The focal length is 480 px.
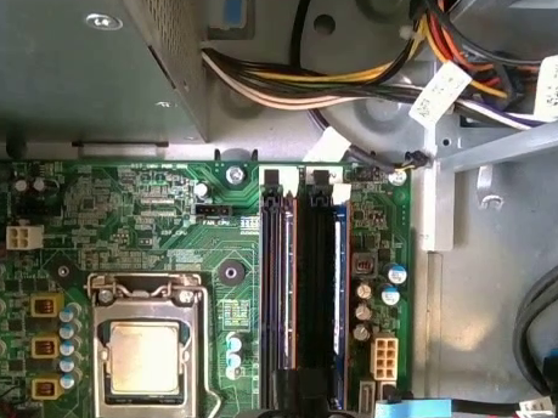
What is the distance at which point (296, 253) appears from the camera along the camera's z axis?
200mm

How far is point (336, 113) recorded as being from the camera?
22.6 cm

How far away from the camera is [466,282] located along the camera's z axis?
0.775 ft

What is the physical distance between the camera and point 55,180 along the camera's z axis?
20.9 centimetres

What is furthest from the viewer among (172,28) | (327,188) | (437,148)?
(437,148)

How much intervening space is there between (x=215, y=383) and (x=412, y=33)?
0.17m

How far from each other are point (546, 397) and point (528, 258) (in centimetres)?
6.6

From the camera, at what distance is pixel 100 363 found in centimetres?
20.4

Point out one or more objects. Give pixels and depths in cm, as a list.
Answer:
- processor socket (145, 355): 20.4 cm

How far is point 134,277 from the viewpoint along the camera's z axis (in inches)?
8.20

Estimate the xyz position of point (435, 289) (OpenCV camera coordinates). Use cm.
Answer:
(7.6, 3.9, 23.4)

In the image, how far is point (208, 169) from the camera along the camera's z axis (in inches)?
8.39

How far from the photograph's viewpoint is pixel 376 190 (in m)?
0.22

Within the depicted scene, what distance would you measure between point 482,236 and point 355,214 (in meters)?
0.07

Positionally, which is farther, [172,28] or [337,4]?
[337,4]

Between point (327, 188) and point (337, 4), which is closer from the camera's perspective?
point (327, 188)

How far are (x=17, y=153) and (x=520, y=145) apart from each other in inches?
8.08

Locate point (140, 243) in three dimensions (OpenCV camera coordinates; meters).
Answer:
(-0.061, 0.015, 0.210)
